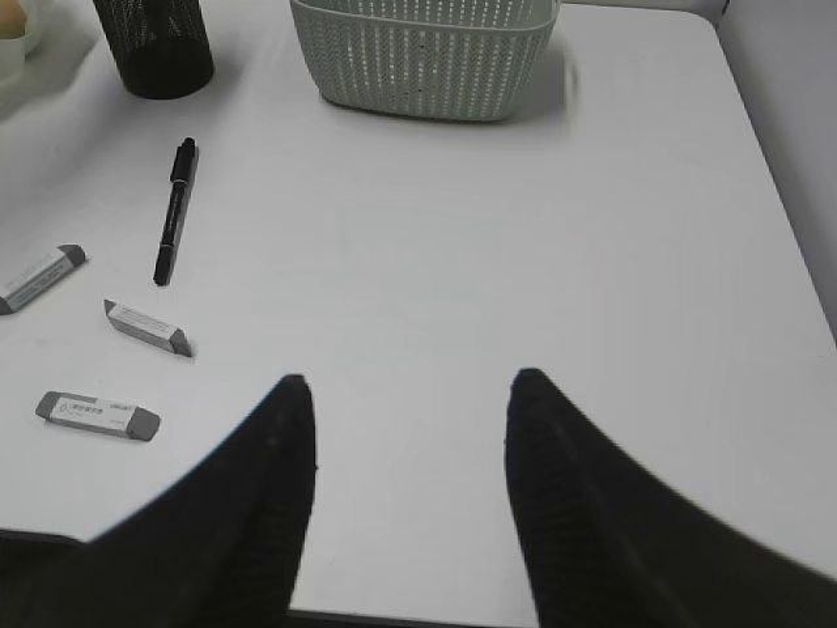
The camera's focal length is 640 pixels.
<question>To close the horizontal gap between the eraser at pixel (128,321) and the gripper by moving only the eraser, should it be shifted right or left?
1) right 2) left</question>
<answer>1) right</answer>
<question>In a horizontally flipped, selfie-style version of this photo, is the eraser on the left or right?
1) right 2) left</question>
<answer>1) right</answer>
